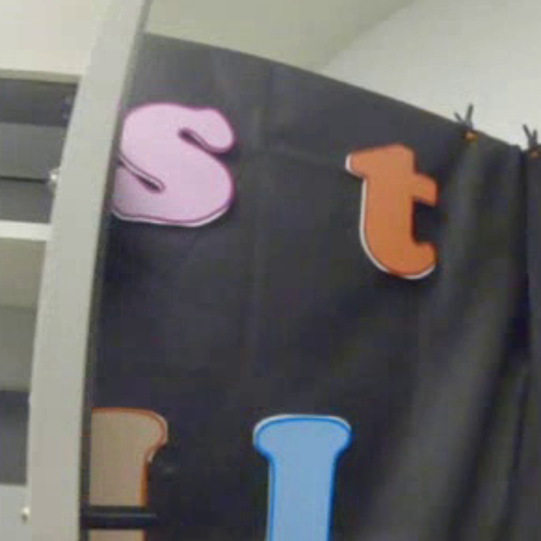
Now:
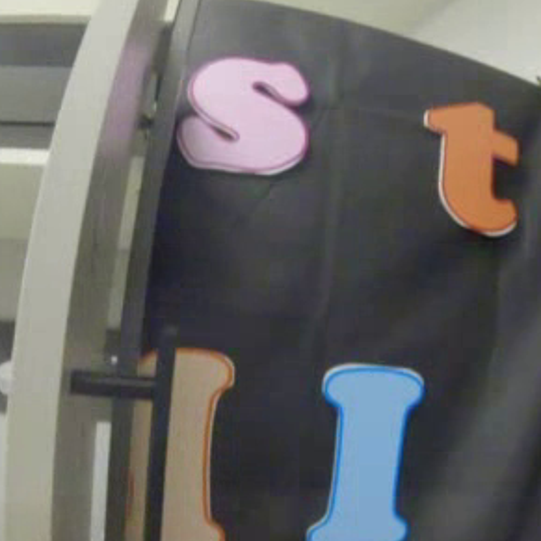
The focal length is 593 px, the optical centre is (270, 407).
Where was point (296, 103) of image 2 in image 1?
[221, 150]
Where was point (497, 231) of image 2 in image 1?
[416, 274]
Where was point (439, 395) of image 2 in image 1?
[366, 439]
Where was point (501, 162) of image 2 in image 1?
[420, 204]
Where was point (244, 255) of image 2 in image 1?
[171, 310]
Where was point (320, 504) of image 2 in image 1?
out of view
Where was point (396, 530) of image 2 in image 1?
out of view
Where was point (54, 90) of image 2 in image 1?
out of view
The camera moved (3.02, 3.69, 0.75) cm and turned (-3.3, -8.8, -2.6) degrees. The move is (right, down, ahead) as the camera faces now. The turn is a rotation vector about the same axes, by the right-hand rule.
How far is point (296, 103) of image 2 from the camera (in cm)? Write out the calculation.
Same point in image 1: (221, 150)
Lens distortion: too large to triangulate
Depth ≈ 87.4 cm
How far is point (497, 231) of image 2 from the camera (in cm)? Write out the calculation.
Same point in image 1: (416, 274)
Lens distortion: too large to triangulate
Depth ≈ 92.9 cm
